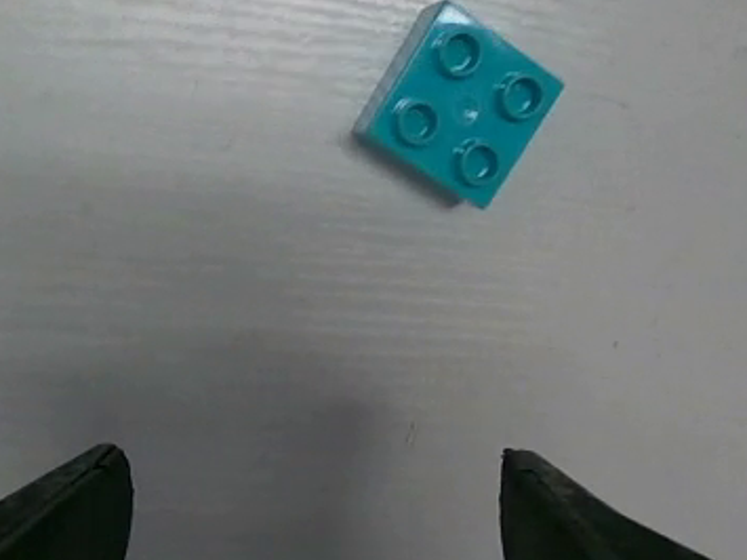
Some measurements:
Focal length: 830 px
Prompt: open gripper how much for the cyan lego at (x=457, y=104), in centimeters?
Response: 3.4

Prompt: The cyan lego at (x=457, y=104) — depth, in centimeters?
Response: 17.2

